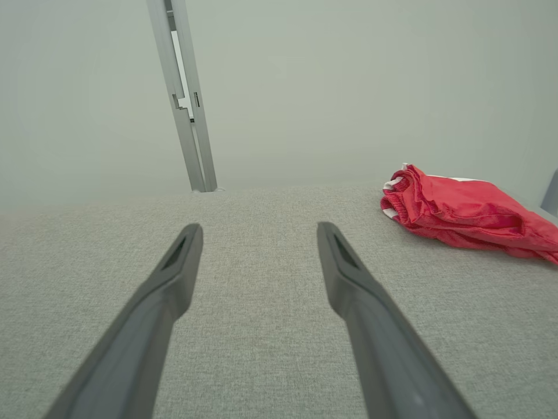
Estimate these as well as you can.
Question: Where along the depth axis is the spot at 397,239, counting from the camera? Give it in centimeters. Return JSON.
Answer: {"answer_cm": 33.7}

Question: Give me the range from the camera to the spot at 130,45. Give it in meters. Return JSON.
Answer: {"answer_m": 0.628}

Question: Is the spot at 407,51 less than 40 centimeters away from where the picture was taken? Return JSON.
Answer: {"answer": false}

